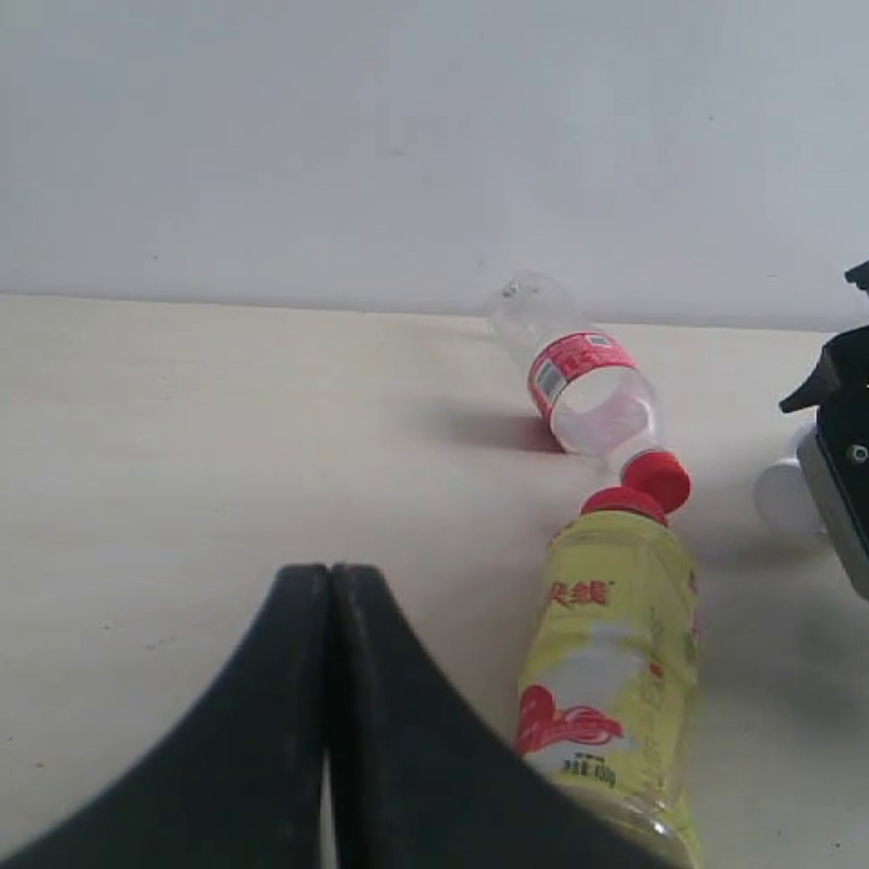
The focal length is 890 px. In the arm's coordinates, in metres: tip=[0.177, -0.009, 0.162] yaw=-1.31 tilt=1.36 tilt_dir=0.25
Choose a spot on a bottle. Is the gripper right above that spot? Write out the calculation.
Bottle: pixel (607, 692)
Spot straight below the gripper: below the image
Offset right in the image ≈ 0.105 m
Offset up in the image ≈ 0.117 m
Image right, in the arm's axes = (cos(yaw), sin(yaw)) = (cos(-1.31), sin(-1.31)) = (0.258, -0.966)
Image up, in the arm's axes = (-sin(yaw), cos(yaw)) = (0.966, 0.258)
Move = offset right · image right + offset up · image up = 0.105 · (0.258, -0.966) + 0.117 · (0.966, 0.258) = (0.140, -0.071) m
Goal = tip + move = (0.177, -0.009) + (0.140, -0.071) = (0.317, -0.080) m
Distance to move = √(0.140² + (-0.071)²) = 0.157 m
Lined up (within 0.02 m)? 0.157 ≥ 0.02, so no
